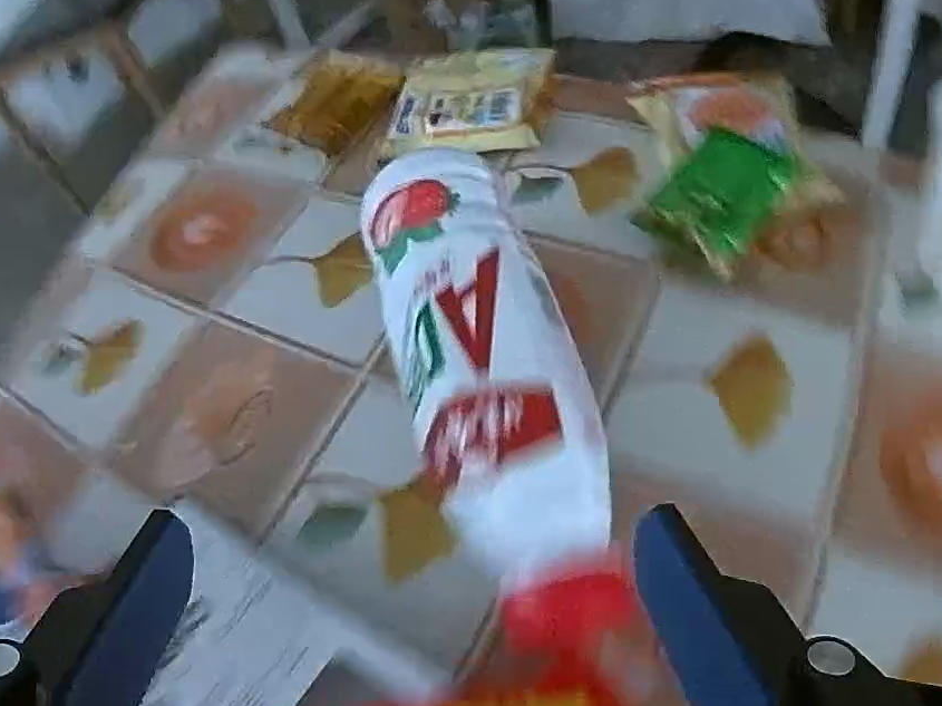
Looking at this photo, what's the depth of the white strawberry drink bottle? about 20.6 cm
I'd like to know the width of the white strawberry drink bottle. about 5.7 cm
If I'm looking through this camera, how far away is the green snack bag at pixel (729, 183)? about 27.5 cm
dist the white strawberry drink bottle at pixel (506, 414) to the green snack bag at pixel (729, 183)? about 16.1 cm
